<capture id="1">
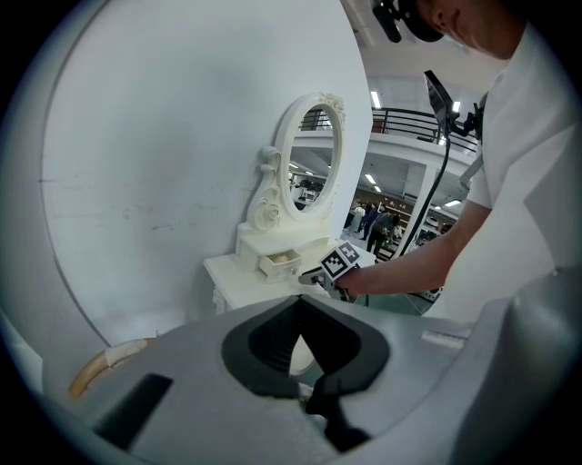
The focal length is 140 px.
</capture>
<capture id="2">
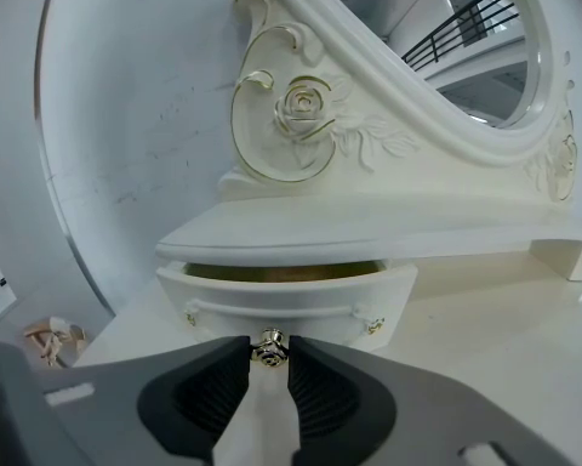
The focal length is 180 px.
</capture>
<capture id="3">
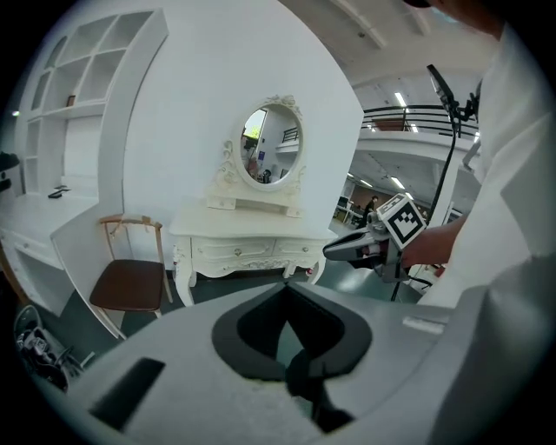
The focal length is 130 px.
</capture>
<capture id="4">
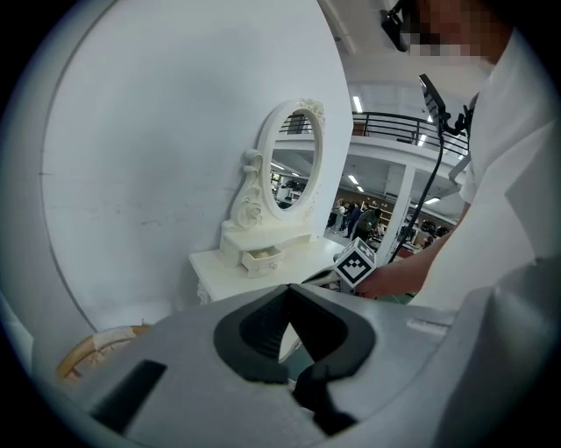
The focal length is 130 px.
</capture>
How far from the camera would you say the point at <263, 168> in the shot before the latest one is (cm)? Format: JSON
{"value_cm": 100.1}
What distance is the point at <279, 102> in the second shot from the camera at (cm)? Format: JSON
{"value_cm": 18.0}
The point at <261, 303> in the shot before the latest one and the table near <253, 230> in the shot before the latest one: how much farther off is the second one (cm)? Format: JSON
{"value_cm": 58.9}
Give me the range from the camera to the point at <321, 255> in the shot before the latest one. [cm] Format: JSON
{"value_cm": 96.3}
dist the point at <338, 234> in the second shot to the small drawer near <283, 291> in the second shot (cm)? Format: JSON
{"value_cm": 4.8}
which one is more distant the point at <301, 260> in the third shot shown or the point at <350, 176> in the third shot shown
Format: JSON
{"value": "point at <350, 176> in the third shot shown"}
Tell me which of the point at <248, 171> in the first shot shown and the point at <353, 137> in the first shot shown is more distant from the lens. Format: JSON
{"value": "point at <353, 137> in the first shot shown"}
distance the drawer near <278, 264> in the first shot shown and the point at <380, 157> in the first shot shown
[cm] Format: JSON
{"value_cm": 365.9}
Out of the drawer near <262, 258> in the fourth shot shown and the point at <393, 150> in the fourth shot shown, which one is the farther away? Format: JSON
{"value": "point at <393, 150> in the fourth shot shown"}
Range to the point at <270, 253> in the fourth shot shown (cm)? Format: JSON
{"value_cm": 54.6}
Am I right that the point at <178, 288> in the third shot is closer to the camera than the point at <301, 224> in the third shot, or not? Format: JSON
{"value": true}
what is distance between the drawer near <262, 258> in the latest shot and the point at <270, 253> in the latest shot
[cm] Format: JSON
{"value_cm": 11.3}
